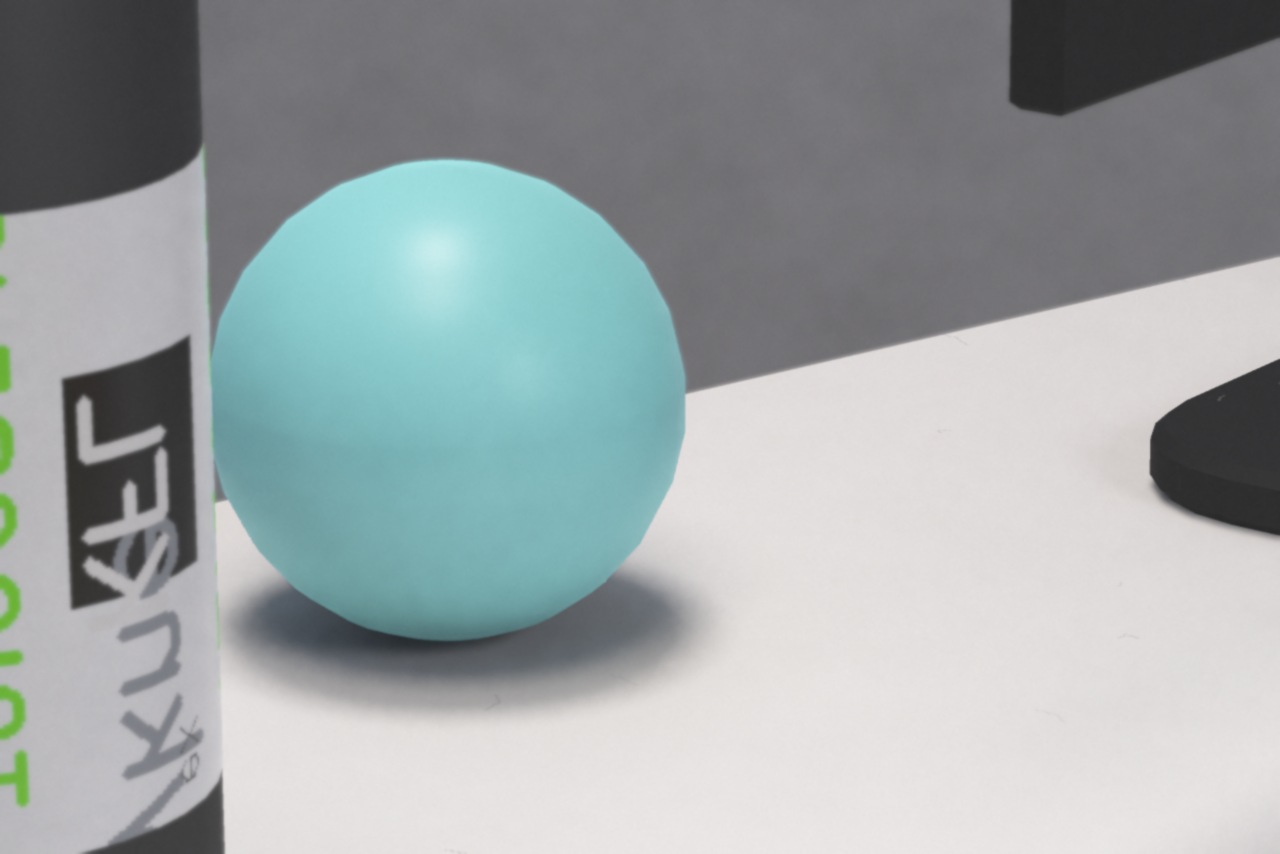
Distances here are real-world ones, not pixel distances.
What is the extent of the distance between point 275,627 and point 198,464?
0.185m

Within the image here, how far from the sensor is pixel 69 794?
597 mm

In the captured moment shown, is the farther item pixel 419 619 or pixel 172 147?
pixel 419 619

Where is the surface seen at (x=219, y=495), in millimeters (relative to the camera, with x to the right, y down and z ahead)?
(-260, 42, 3299)

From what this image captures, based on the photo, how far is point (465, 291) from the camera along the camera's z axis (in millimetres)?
746

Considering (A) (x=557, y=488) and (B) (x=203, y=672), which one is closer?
(B) (x=203, y=672)

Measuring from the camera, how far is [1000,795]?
723 millimetres

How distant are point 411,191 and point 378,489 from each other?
0.045 m

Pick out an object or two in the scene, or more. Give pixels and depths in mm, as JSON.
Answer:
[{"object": "ball", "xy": [446, 400], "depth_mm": 743}]

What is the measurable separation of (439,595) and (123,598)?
16.4 centimetres

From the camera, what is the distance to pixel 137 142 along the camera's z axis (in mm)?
583

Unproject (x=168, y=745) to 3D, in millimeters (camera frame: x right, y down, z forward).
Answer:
(-54, 36, 606)

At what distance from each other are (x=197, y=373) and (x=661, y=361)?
170mm

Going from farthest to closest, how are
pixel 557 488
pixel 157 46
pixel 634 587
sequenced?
pixel 634 587 → pixel 557 488 → pixel 157 46

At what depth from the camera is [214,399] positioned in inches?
30.17

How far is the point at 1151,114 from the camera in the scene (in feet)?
10.648

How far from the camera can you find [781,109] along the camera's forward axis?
10.618ft

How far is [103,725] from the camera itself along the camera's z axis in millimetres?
598
